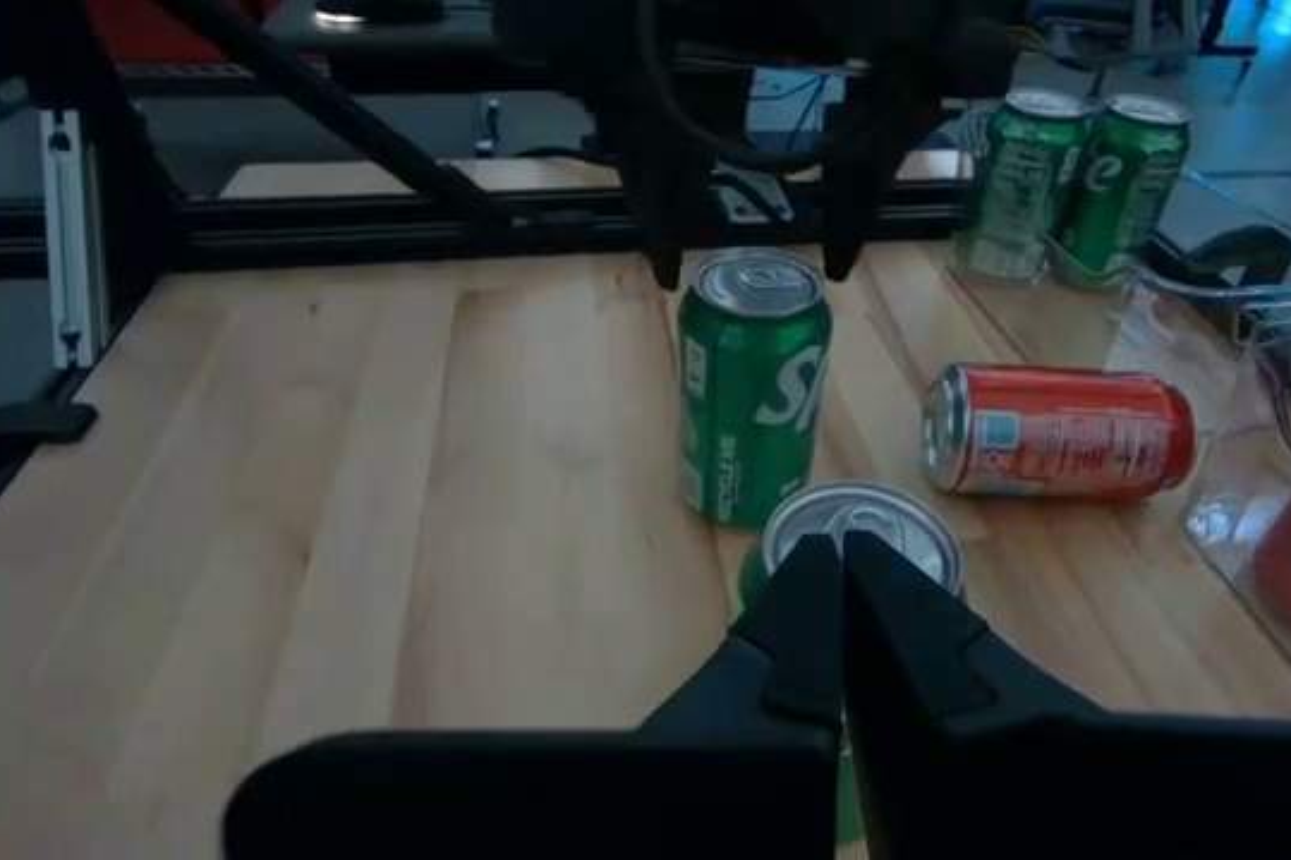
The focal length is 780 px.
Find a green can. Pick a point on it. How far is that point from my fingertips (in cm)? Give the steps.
Where the fingertips would meet: at (818, 564), depth ≈ 10.9 cm
Green can: at (1138, 144), depth ≈ 49.8 cm
Forward = object depth − fingertip depth = 49.8 − 10.9 = 38.9 cm
Right of the fingertips ≈ 24.6 cm
Down from the fingertips ≈ -20.4 cm
Distance = √(forward² + right² + down²) = √(38.9² + 24.6² + (-20.4)²) = 50.3 cm
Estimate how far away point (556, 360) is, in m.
0.475
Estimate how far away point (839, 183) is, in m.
0.317
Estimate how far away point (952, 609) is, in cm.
8.0
